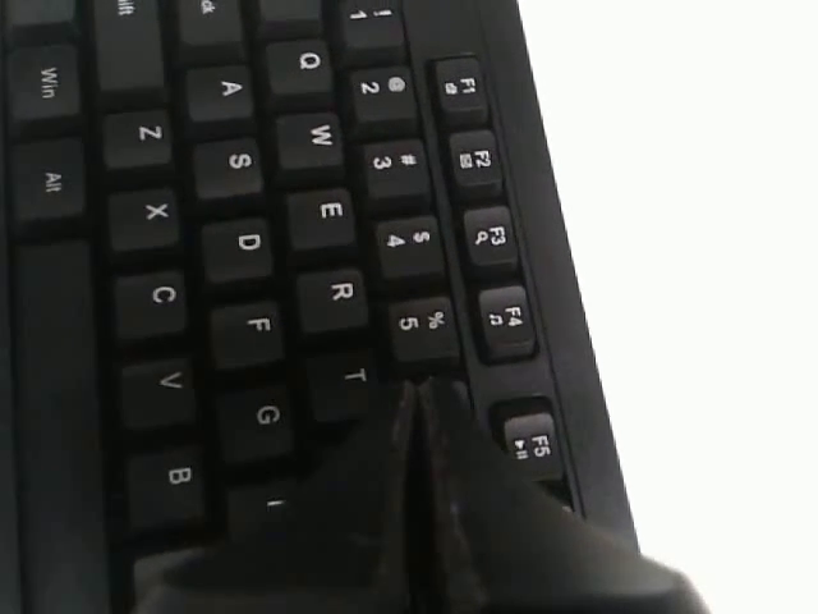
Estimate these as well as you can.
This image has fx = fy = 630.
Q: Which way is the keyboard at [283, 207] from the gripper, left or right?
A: left
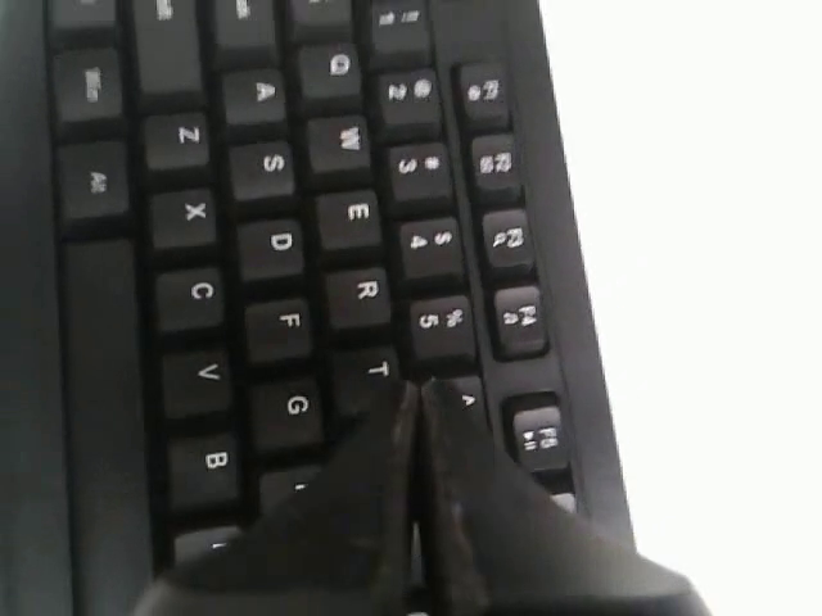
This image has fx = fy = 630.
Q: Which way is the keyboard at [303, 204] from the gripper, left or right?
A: left
